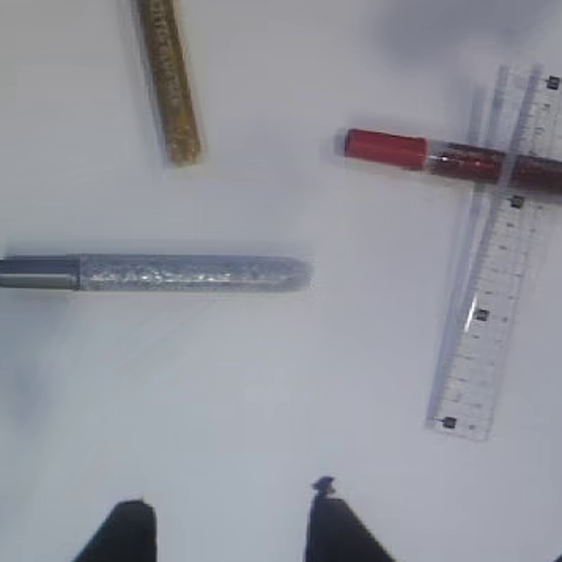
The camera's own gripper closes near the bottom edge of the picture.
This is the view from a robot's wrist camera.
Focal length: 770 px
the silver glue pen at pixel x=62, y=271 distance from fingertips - 21.5 cm
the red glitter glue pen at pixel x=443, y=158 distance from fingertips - 25.1 cm
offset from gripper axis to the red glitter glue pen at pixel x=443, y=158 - right: 9.0 cm, up: 3.2 cm
